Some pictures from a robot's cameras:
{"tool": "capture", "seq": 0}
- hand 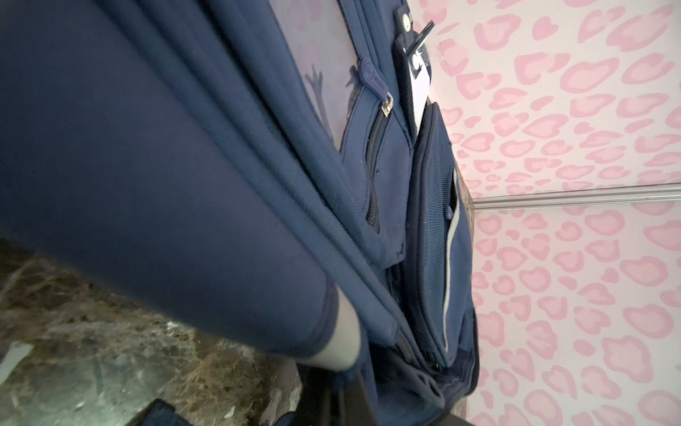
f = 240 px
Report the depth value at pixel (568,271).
Somewhere near 66.2cm.
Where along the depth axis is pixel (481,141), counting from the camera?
I'd estimate 61.2cm.
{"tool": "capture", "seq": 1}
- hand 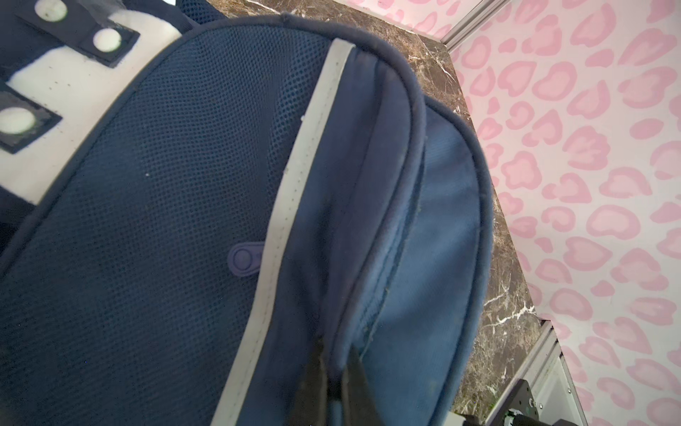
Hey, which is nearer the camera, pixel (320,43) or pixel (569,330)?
Looks like pixel (320,43).
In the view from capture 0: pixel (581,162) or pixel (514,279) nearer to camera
The closer one is pixel (581,162).
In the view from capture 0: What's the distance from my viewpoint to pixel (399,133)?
Looks like 17.1cm.
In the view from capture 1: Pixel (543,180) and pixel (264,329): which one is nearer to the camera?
It's pixel (264,329).
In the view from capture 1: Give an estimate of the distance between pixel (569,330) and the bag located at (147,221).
Approximately 85.1cm.
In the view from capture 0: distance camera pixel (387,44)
Roughly 16.9cm.
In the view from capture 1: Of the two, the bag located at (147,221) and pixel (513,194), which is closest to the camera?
The bag located at (147,221) is nearer the lens.
